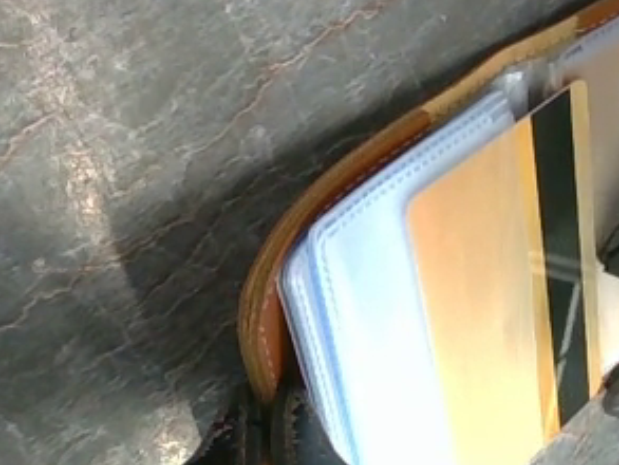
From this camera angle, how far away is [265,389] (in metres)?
0.136

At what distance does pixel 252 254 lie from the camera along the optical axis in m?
0.148

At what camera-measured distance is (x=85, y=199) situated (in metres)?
0.127

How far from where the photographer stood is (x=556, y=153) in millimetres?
174

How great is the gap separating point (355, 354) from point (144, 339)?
0.037m

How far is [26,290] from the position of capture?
0.412 ft

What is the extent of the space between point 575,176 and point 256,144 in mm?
76

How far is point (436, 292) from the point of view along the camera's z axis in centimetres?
15.7

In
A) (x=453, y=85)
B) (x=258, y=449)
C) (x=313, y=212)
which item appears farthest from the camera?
(x=453, y=85)

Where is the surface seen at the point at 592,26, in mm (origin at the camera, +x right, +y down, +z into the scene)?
(57, -41, 173)

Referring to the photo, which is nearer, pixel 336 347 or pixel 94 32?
pixel 94 32

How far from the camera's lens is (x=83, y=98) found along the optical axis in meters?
0.122

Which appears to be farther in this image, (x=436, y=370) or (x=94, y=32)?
(x=436, y=370)

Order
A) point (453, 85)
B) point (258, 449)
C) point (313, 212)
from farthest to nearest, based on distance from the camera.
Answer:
point (453, 85), point (313, 212), point (258, 449)

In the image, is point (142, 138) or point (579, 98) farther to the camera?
point (579, 98)

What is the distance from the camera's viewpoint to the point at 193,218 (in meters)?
0.139

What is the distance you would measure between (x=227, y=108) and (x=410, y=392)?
0.212 feet

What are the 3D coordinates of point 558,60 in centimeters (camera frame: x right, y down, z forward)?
(4.9, -3.3, 16.7)

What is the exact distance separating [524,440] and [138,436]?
0.095 meters

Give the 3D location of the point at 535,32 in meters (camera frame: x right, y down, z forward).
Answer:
(0.045, -0.040, 0.172)

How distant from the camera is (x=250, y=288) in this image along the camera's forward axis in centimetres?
13.4

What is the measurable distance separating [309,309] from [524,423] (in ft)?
0.270

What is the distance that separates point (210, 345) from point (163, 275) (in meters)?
0.018
